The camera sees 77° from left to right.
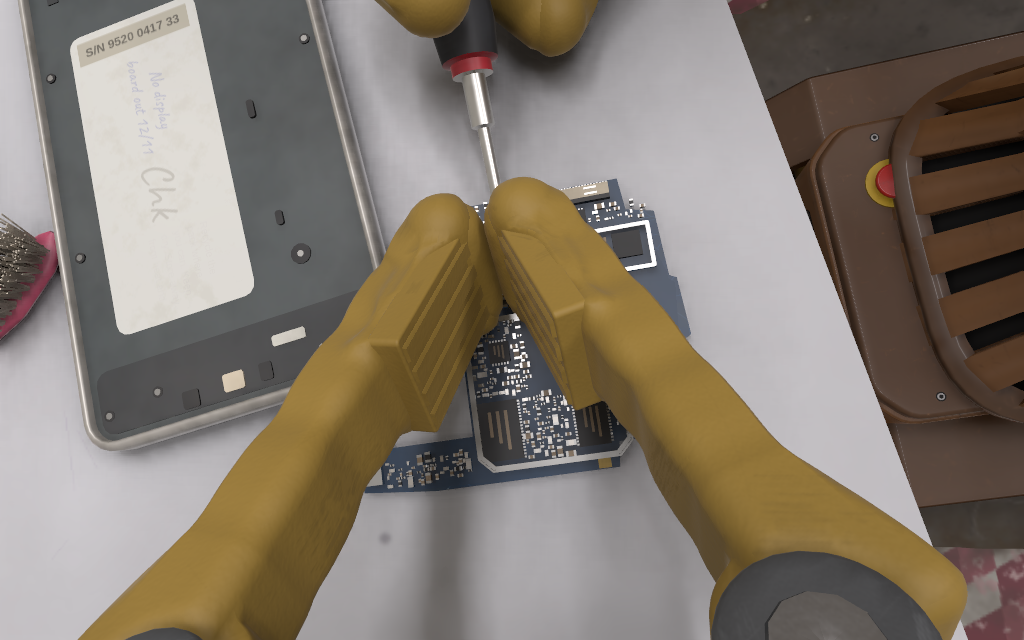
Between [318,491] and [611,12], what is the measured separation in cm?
12.5

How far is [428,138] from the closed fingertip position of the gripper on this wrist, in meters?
0.04

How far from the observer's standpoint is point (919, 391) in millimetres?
582

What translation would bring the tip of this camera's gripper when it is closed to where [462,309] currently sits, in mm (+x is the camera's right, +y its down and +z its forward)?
(-6, 14, -14)

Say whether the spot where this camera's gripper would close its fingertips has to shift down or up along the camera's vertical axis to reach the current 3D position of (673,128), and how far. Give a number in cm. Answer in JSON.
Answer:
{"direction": "up", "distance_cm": 2.7}

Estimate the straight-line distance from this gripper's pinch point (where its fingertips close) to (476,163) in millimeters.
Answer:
27

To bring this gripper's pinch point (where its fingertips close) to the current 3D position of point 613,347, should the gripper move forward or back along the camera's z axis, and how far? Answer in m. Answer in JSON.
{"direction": "back", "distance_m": 0.044}

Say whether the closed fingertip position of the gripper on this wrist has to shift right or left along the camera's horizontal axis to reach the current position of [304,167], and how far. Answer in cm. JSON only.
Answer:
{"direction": "left", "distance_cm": 4.5}

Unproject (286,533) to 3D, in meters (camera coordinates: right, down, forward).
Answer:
(-0.029, 0.027, 0.082)

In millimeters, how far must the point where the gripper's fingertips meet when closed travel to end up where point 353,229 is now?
35

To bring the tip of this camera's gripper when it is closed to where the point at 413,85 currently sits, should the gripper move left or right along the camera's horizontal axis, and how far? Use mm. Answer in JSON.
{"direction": "left", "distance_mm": 20}

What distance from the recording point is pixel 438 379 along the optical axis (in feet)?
0.36

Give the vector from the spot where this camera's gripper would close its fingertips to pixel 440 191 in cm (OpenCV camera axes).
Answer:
(-1.3, -1.4, 1.7)

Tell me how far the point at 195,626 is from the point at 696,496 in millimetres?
57

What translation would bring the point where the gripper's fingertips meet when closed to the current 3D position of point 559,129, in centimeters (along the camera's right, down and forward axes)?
(1.5, -2.8, 1.5)

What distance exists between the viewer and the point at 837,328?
13.4 centimetres

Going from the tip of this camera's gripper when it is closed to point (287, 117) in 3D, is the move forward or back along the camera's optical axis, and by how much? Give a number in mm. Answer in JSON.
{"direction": "forward", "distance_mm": 20}

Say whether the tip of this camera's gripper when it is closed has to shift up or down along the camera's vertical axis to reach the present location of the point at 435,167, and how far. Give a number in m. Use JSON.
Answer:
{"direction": "up", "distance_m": 0.020}

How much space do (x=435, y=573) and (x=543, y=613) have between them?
0.080 ft

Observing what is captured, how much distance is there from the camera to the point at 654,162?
0.14 metres
